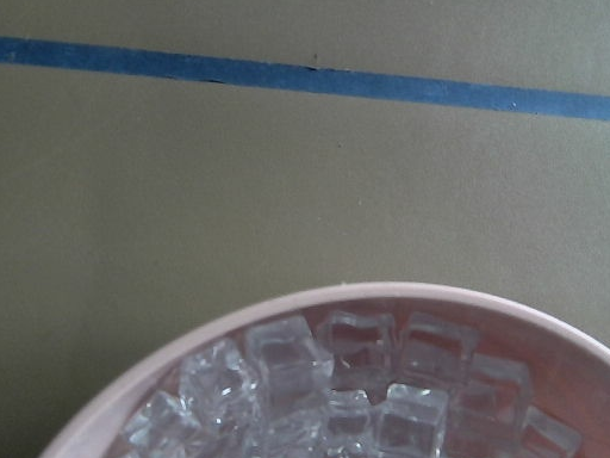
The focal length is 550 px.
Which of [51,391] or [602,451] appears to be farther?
[51,391]

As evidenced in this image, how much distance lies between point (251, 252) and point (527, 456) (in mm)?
126

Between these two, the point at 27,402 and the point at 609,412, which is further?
the point at 27,402

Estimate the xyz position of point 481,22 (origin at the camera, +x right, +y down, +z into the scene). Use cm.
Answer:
(7.3, -8.6, 22.8)

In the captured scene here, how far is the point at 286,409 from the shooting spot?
176mm

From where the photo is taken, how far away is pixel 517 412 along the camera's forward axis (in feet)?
0.599

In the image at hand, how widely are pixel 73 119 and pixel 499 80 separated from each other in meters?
0.174

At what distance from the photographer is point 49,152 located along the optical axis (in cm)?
22.0

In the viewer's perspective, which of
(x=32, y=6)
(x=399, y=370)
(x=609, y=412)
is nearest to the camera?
(x=609, y=412)

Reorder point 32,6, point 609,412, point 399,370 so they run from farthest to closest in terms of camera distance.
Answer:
point 32,6, point 399,370, point 609,412

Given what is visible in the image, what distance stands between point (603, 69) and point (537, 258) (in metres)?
0.085

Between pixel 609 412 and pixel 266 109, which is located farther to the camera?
pixel 266 109

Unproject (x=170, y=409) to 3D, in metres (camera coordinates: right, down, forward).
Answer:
(-0.042, 0.056, 0.171)

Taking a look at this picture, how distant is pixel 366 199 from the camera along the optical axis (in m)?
0.228

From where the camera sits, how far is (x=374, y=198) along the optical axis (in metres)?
0.228

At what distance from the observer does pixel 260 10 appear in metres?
0.223

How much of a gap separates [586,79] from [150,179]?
7.35 inches

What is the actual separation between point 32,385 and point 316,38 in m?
0.180

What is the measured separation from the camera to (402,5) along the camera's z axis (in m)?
0.226

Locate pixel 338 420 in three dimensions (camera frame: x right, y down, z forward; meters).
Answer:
(0.011, 0.062, 0.177)

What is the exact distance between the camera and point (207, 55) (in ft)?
0.730

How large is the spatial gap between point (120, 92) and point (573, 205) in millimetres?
193

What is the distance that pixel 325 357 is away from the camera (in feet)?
0.588
